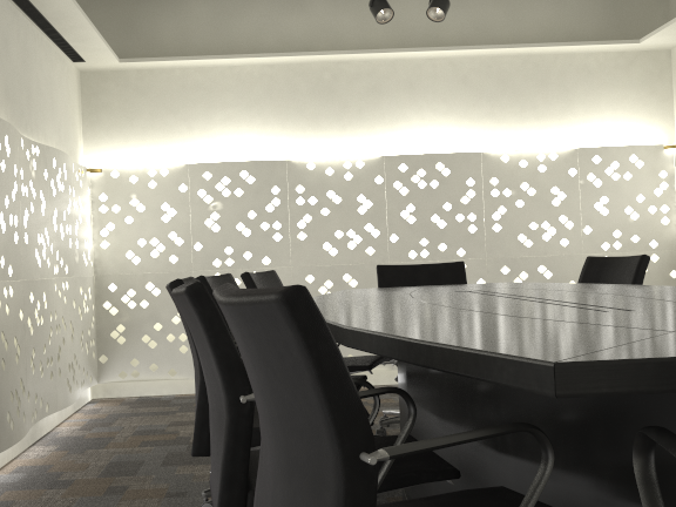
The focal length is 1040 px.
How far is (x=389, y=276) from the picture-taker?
485 cm

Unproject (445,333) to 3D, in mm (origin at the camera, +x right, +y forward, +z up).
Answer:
(175, 1709, -131)

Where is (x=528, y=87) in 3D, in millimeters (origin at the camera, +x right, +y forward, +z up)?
(1193, 6553, 1041)

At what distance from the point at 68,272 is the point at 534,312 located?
12.5 feet

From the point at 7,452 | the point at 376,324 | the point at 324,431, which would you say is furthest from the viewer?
the point at 7,452

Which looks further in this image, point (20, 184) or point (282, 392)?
point (20, 184)

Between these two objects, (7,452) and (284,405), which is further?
(7,452)

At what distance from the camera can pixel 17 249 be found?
4386 millimetres

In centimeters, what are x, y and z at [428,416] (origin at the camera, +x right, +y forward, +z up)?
(23, 260, -40)

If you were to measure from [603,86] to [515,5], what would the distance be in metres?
0.75

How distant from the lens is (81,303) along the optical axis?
5.76 meters

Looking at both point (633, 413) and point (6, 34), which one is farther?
point (6, 34)

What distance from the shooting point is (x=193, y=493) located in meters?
3.60

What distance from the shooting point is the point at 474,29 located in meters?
6.54

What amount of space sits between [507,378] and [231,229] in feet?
16.6

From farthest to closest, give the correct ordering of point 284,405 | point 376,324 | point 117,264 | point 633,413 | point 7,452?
point 117,264 → point 7,452 → point 376,324 → point 633,413 → point 284,405

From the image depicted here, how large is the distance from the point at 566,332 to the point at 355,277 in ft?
15.4

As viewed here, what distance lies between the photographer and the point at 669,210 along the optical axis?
6459 millimetres

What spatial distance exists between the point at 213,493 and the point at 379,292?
194 cm

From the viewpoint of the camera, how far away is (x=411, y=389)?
2.81 meters

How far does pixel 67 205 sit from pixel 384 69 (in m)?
2.19

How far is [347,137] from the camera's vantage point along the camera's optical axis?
6480 millimetres

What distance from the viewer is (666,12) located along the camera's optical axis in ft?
21.7
